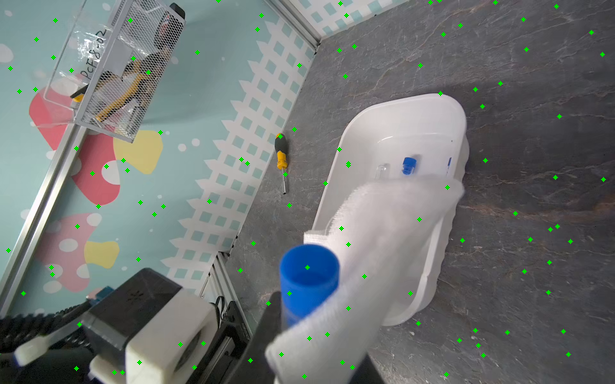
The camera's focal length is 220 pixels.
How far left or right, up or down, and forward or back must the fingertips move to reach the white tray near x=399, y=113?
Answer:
right by 13.0 centimeters / up by 4.0 centimeters / forward by 24.4 centimeters
